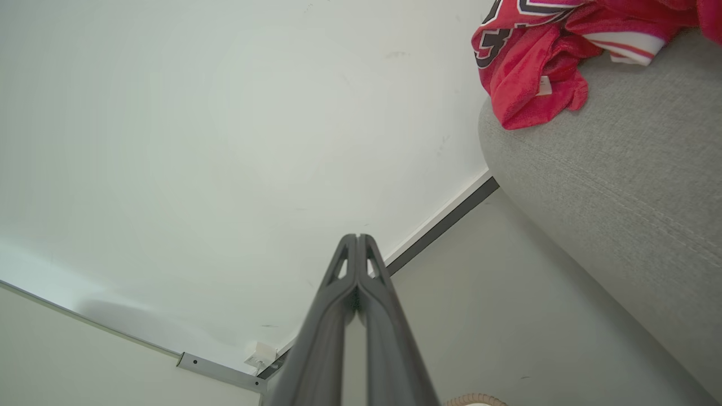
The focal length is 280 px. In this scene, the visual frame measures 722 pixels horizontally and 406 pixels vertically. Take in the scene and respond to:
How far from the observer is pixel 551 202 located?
0.282 metres

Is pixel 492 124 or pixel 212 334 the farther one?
pixel 212 334

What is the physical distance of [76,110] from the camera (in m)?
0.564

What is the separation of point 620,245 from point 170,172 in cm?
81.5

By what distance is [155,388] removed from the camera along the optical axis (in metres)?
0.760

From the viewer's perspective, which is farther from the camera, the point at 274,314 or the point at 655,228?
the point at 274,314

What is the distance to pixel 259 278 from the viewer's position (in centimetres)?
86.3

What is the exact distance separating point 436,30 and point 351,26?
0.168 metres

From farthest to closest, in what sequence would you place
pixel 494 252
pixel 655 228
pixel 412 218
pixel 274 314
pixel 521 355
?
1. pixel 274 314
2. pixel 412 218
3. pixel 494 252
4. pixel 521 355
5. pixel 655 228

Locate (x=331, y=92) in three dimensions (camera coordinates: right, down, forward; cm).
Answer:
(-6.1, -28.5, 58.7)

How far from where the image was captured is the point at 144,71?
0.537 m

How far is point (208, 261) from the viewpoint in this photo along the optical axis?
2.674 ft

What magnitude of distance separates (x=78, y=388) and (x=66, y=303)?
15.11 inches

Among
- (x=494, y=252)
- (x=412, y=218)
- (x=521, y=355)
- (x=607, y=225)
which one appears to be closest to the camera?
(x=607, y=225)

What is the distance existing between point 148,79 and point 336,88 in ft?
1.261

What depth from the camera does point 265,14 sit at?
19.77 inches

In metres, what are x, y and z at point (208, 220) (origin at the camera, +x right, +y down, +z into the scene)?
(-0.406, -0.014, 0.739)

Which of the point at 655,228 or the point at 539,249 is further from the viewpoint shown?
the point at 539,249

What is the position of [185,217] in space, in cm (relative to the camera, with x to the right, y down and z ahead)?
(-46.5, -2.3, 72.9)

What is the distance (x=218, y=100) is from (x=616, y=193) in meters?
0.668

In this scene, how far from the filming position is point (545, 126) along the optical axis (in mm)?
275

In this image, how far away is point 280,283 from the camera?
2.894 feet

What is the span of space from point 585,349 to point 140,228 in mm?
1022
